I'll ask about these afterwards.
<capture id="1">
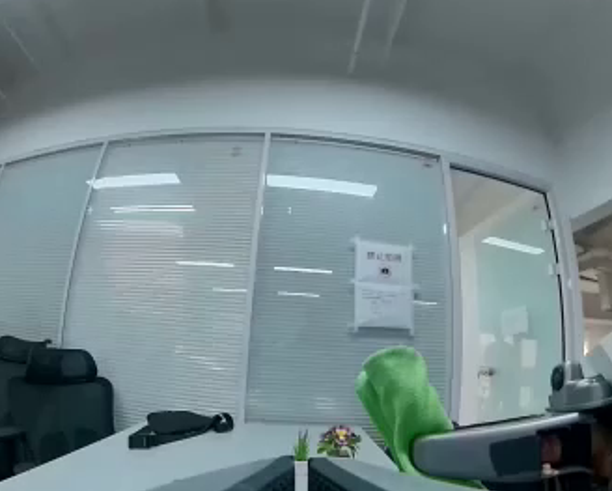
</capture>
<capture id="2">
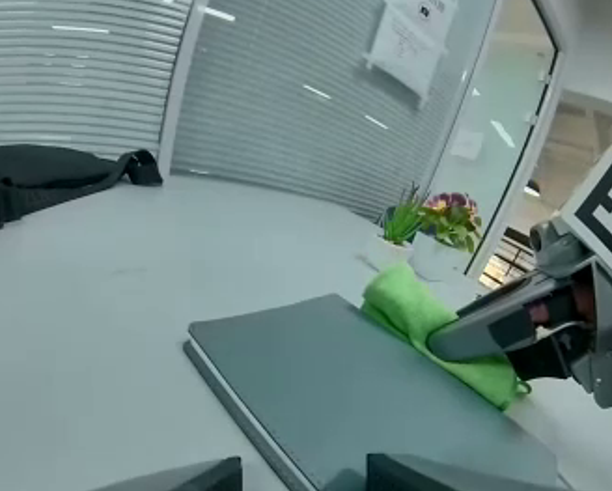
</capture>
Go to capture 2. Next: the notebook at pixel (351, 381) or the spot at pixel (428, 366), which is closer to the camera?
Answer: notebook at pixel (351, 381)
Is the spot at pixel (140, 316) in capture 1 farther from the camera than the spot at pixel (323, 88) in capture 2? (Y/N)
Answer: Y
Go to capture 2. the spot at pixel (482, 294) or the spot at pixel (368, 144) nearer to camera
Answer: spot at pixel (482, 294)
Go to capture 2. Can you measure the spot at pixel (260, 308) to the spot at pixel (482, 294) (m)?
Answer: 0.49
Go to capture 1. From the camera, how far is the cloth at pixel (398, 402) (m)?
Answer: 0.16
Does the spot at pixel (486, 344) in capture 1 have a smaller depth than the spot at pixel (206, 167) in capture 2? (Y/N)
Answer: N
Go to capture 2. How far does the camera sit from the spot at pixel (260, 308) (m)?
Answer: 0.22
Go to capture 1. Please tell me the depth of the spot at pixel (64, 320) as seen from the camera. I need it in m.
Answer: 1.24
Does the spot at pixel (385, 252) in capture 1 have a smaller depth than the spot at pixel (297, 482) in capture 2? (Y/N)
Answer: N
